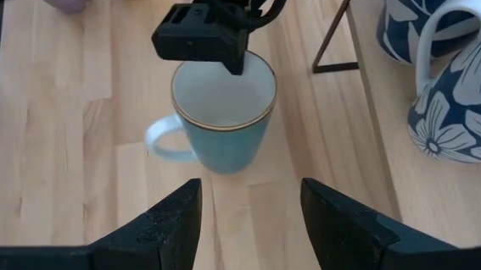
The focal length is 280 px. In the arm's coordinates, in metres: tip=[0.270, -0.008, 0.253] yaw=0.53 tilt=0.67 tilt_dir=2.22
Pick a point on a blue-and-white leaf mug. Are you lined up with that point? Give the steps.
Blue-and-white leaf mug: at (455, 111)
Going straight down, the gripper lands at: (254, 215)
Error right in the image ≈ 0.124 m
Error up in the image ≈ 0.051 m
Image right, in the arm's axes = (cos(yaw), sin(yaw)) = (cos(0.53), sin(0.53)) = (0.863, 0.506)
Image up, in the arm's axes = (-sin(yaw), cos(yaw)) = (-0.506, 0.863)
Move = error right × image right + error up × image up = 0.124 × (0.863, 0.506) + 0.051 × (-0.506, 0.863) = (0.081, 0.107) m
Target = tip + move = (0.270, -0.008) + (0.081, 0.107) = (0.351, 0.099) m
Length of the move = √(0.081² + 0.107²) = 0.134 m
Lined up (within 0.02 m)? 0.134 ≥ 0.02, so no
